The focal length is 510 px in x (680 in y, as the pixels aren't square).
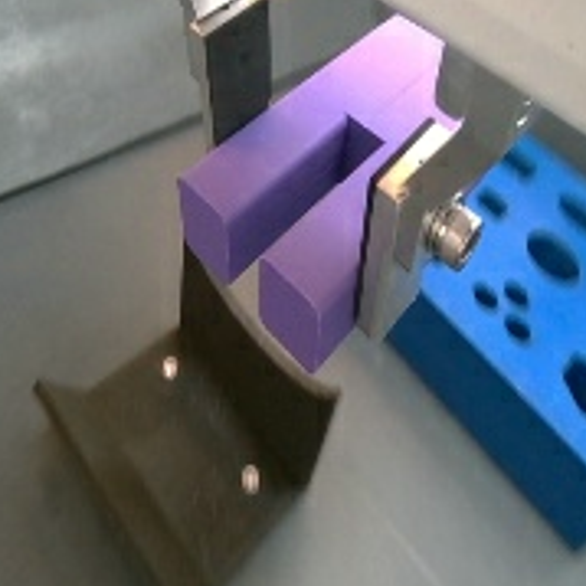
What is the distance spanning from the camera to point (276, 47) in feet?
1.79

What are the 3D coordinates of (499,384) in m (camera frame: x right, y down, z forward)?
(0.130, 0.044, 0.323)

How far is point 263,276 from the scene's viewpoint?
0.440 feet

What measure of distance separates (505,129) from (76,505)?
0.849ft

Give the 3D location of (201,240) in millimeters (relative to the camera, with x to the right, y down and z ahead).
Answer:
(-27, -11, 149)

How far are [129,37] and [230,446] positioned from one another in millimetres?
292

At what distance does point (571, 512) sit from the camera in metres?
0.31

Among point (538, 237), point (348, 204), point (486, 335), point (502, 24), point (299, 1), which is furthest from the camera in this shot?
point (299, 1)

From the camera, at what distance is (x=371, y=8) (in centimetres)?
64.8

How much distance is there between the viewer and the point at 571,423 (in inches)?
12.16

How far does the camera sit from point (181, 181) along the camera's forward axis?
145 mm

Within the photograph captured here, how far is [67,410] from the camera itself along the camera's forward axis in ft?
0.87

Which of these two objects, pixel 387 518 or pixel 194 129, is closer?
pixel 387 518

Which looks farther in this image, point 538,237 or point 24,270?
point 538,237

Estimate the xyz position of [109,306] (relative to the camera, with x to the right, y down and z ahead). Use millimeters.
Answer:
(-126, 7, 348)

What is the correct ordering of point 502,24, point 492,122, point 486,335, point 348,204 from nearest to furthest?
point 502,24, point 492,122, point 348,204, point 486,335

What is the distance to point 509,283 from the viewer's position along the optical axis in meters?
0.37

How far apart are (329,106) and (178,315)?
0.22 metres

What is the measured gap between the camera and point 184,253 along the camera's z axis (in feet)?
1.01

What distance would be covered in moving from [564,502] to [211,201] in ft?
0.92

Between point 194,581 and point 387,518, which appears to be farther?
point 387,518

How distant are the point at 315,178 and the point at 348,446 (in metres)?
0.20

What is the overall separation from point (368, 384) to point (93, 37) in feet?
1.01
